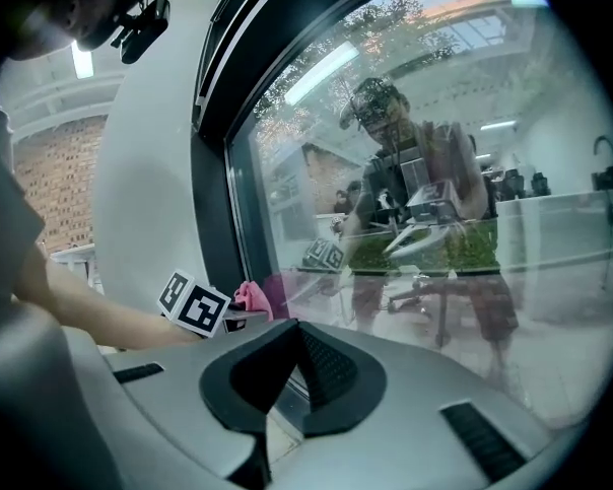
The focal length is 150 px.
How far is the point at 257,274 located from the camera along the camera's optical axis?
0.43 meters

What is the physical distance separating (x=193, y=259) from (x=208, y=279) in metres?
0.07

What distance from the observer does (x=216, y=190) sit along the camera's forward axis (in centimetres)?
37.2

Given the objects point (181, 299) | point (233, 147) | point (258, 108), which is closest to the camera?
point (181, 299)

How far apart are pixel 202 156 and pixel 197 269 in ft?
1.03

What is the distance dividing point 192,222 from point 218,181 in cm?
13.9

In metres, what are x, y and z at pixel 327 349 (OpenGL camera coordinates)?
(0.011, -0.055, -0.072)

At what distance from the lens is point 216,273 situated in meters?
0.37

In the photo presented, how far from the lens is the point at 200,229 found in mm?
347

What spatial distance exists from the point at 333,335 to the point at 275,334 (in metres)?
0.03

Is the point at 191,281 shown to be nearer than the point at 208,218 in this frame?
Yes

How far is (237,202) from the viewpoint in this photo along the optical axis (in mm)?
402

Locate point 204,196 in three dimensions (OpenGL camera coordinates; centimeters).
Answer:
(-27.3, 13.2, -35.1)

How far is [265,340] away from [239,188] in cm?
43.0

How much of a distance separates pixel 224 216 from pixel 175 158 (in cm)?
21.9

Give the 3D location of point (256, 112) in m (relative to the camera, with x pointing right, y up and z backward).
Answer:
(-0.117, 0.321, -0.286)

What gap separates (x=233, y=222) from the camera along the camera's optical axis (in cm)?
39.9

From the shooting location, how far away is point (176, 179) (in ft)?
0.99

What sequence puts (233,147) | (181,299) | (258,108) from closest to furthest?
(181,299)
(258,108)
(233,147)

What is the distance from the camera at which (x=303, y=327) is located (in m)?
0.09

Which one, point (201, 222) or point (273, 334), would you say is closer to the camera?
point (273, 334)

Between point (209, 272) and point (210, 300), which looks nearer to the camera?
point (210, 300)

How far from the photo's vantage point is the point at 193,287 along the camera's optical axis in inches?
6.41
